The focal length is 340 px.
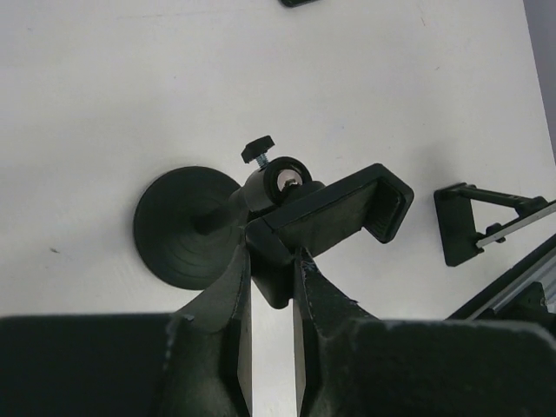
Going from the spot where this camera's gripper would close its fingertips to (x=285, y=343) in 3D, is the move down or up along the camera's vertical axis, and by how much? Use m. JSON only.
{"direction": "down", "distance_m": 0.120}

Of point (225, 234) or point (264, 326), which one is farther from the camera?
point (264, 326)

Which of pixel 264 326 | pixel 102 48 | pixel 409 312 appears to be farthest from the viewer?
pixel 409 312

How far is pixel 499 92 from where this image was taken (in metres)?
0.56

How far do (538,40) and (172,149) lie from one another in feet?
2.36

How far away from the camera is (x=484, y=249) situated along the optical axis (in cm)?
52.3

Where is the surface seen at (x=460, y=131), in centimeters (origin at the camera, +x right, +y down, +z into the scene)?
(27.1, -12.4, 50.8)

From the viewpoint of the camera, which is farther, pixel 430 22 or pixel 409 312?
pixel 430 22

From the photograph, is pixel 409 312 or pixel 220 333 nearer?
pixel 220 333

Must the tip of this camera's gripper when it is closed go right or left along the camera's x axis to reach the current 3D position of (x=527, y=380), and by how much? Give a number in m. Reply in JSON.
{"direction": "right", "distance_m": 0.024}

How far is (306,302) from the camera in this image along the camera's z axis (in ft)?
0.28

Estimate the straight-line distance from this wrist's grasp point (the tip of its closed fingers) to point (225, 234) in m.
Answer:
0.17

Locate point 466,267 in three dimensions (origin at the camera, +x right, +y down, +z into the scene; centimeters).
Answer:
(28.3, 8.0, 51.2)

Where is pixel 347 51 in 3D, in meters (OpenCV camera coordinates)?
(0.081, -0.194, 0.406)

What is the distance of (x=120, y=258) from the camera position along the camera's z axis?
0.942ft

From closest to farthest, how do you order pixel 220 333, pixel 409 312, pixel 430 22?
pixel 220 333 → pixel 409 312 → pixel 430 22

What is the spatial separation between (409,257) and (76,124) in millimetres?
403

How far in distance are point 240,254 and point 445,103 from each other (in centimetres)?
47.6

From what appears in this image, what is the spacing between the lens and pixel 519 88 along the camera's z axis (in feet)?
1.94

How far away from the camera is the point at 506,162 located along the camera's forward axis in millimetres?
568

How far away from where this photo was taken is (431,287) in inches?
18.60

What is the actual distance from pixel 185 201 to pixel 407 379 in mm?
290

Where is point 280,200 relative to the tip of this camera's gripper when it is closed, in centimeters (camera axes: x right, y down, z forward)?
(0.2, -2.3, 0.8)

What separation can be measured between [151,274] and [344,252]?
214mm

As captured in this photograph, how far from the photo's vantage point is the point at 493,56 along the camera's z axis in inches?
21.89

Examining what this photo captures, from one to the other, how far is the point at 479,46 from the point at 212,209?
1.683ft

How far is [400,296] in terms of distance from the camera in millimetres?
443
